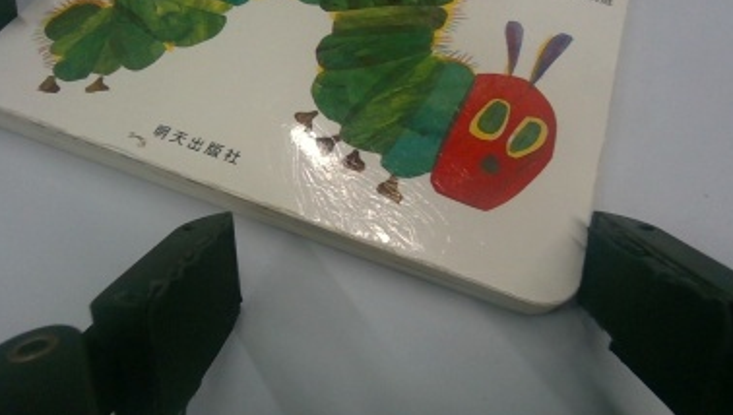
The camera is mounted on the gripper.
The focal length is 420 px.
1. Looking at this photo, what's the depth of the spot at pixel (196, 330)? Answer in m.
about 0.070 meters
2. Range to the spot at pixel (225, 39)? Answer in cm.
about 11.9 centimeters
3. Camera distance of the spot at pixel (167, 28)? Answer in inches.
about 4.8 inches
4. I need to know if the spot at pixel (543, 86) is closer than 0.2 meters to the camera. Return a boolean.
true
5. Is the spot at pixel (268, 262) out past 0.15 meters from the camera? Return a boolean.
false
